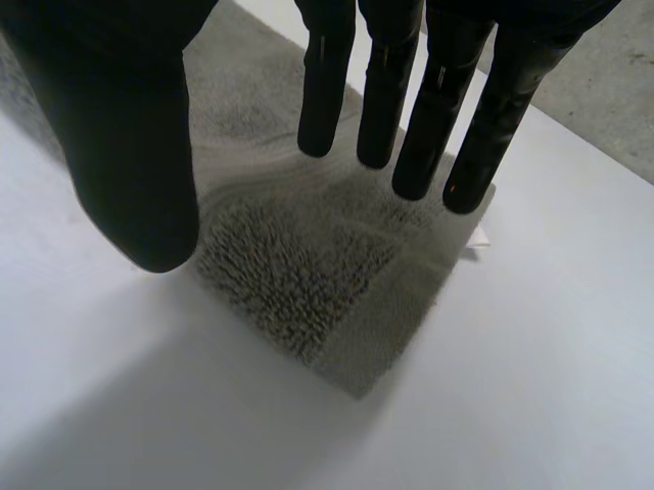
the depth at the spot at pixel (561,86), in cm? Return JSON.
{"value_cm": 54.8}
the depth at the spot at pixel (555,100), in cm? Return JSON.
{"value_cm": 55.8}
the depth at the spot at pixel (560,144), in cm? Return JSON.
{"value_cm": 51.7}
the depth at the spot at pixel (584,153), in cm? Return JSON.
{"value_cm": 52.2}
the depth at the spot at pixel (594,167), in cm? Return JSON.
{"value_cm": 50.6}
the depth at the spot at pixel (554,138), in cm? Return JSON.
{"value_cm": 52.2}
